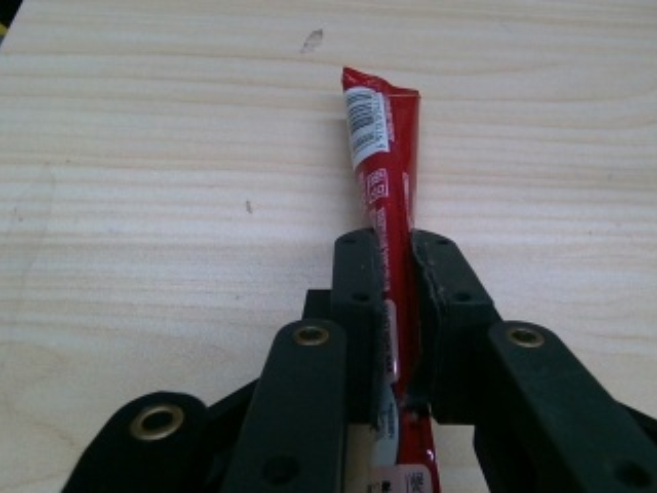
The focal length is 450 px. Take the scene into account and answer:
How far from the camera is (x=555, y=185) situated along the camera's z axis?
0.14m

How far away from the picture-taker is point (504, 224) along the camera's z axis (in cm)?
13.5

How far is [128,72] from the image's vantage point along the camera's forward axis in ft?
0.53

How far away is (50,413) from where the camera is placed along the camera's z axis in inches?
4.18

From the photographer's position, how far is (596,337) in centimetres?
11.8

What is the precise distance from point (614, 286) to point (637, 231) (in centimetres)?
2.4

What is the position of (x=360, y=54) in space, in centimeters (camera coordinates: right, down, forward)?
(1.2, -7.4, 17.1)

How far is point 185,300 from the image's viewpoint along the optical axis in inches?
4.72

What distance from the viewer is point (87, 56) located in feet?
0.54

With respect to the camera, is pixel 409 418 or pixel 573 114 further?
pixel 573 114

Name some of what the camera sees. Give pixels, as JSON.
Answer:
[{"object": "red stick packet", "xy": [384, 155]}]

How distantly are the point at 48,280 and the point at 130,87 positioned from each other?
0.240 feet

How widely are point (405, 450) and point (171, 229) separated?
3.47 inches

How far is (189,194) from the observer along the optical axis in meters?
0.14

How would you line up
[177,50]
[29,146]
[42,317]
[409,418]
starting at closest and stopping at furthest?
[409,418], [42,317], [29,146], [177,50]

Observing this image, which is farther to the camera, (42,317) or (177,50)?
(177,50)

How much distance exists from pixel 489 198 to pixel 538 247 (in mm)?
22

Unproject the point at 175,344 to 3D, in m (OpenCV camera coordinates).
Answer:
(-0.038, 0.025, 0.114)
